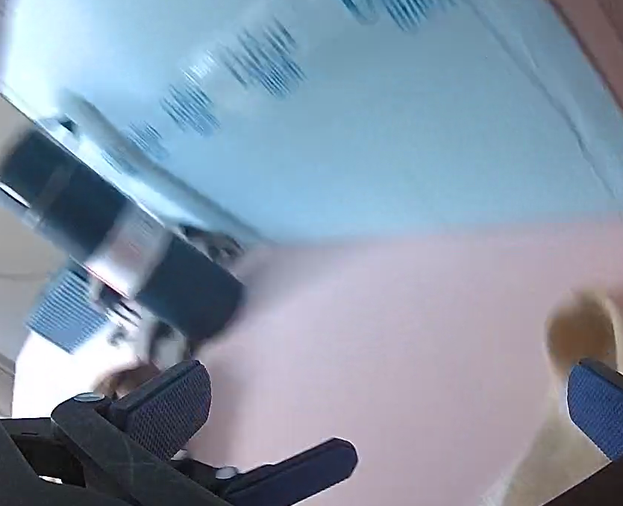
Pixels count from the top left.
between the dark blue flask @ (x=120, y=241) and the spot at (x=498, y=357) which is further from camera dark blue flask @ (x=120, y=241)
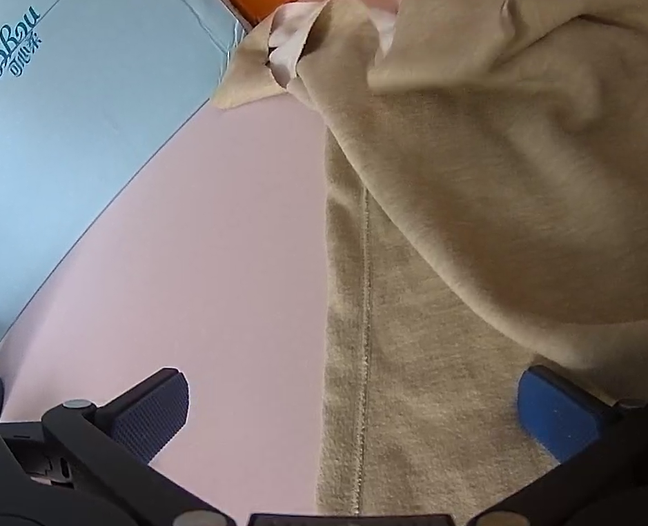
between the garment @ (x=522, y=216) and the table @ (x=212, y=229) which is further from camera table
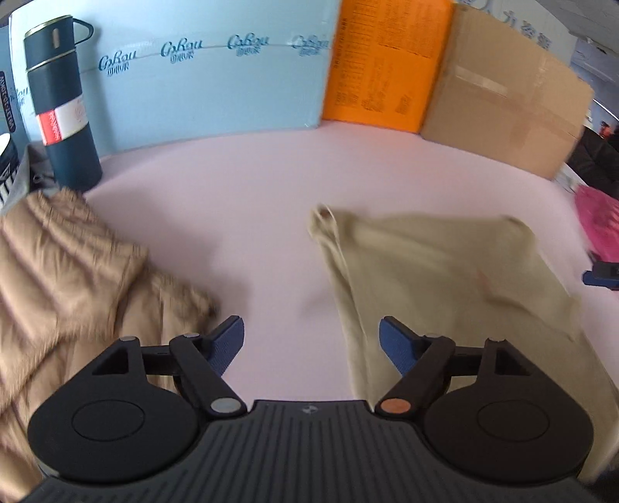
between the tan quilted garment @ (x=70, y=279) and the cardboard box @ (x=503, y=105) which is further from camera cardboard box
